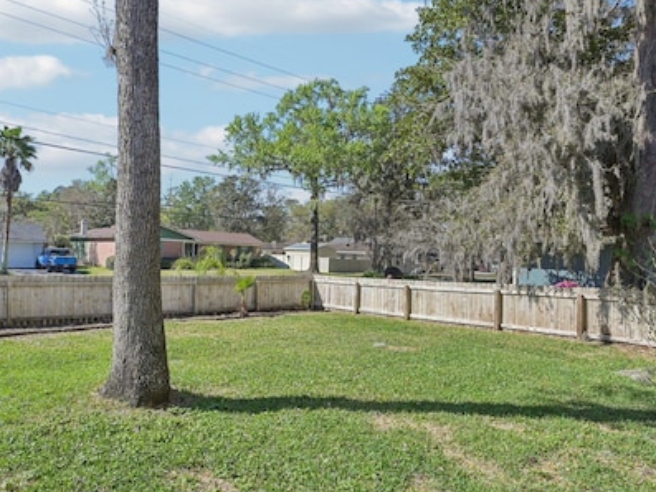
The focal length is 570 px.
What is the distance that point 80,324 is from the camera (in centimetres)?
1061

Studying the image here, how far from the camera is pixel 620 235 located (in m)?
11.4

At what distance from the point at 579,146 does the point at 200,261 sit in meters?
9.01

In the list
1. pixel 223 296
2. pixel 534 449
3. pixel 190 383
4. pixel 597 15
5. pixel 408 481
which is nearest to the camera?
pixel 408 481

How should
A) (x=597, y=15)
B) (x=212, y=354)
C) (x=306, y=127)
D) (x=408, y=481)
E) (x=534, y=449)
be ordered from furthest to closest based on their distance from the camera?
1. (x=306, y=127)
2. (x=597, y=15)
3. (x=212, y=354)
4. (x=534, y=449)
5. (x=408, y=481)

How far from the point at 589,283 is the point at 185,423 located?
13.7m

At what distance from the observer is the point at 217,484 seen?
342 cm

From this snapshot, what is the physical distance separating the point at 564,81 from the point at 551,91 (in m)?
0.28

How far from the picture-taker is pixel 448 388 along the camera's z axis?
6209 millimetres

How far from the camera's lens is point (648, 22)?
442 inches

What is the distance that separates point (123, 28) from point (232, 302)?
9.11 m

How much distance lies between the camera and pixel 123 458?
3.70 m

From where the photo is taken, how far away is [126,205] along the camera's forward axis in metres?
5.01

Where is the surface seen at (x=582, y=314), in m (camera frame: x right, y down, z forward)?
(4.66, 1.28, 10.63)

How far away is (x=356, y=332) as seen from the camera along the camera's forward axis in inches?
419

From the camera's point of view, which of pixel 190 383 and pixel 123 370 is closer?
pixel 123 370

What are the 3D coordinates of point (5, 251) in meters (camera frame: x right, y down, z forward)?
(-15.75, 0.29, 26.84)

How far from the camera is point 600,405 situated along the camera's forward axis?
19.1ft

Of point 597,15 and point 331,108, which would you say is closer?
point 597,15

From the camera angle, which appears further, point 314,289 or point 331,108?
point 331,108

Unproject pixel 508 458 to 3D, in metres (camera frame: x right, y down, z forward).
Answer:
(1.31, 1.55, 4.12)

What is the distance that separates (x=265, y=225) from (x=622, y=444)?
167ft

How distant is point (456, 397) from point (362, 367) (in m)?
1.64
